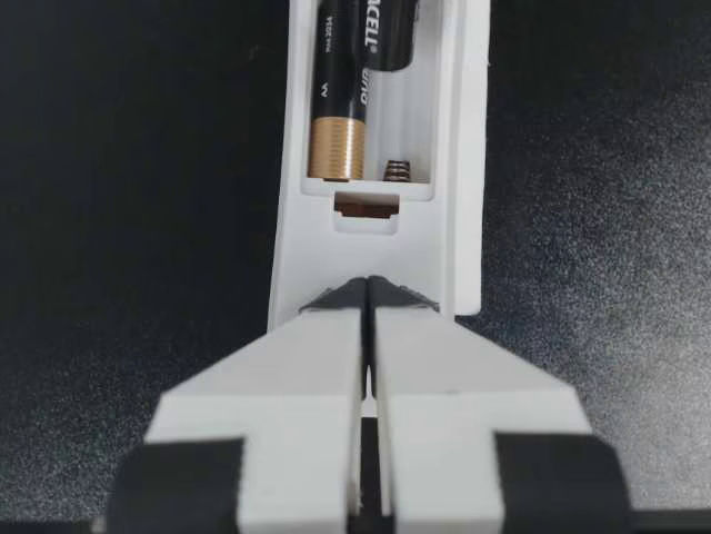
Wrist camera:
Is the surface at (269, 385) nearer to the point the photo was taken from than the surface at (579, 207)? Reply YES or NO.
YES

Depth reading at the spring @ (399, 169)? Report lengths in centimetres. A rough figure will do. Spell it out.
sixteen centimetres

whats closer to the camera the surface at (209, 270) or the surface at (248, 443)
the surface at (248, 443)

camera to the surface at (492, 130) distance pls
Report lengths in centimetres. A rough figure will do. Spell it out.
nineteen centimetres

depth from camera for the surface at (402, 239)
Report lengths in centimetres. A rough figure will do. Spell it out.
sixteen centimetres

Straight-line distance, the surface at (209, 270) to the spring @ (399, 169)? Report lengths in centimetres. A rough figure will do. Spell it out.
six centimetres

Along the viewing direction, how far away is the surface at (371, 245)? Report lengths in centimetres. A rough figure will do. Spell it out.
fifteen centimetres

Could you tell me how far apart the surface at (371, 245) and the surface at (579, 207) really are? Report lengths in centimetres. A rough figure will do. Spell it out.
seven centimetres

